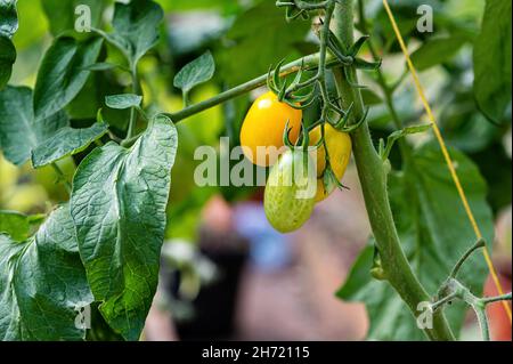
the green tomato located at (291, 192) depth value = 57.5 centimetres
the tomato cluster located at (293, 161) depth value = 57.1 centimetres
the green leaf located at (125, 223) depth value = 55.1 centimetres
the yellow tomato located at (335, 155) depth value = 59.1 centimetres
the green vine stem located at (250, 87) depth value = 60.2 centimetres
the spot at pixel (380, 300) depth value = 82.6 centimetres
